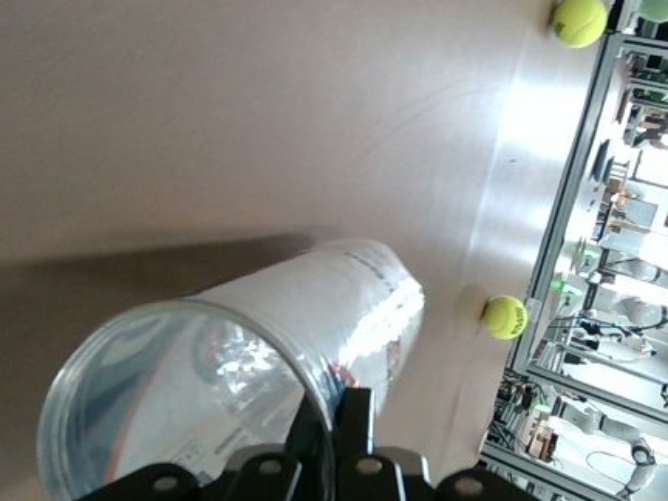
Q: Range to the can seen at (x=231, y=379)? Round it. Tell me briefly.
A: About 0.22 m.
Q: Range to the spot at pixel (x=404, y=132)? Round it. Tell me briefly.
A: About 0.43 m.
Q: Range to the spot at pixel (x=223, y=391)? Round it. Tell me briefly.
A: About 0.22 m.
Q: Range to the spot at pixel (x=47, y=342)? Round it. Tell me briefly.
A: About 0.20 m.
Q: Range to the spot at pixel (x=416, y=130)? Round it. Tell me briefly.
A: About 0.45 m.
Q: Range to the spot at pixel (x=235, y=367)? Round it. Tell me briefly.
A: About 0.22 m.
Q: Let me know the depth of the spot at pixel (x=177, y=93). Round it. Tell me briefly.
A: About 0.22 m.
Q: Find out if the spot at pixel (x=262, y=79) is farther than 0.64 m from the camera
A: no
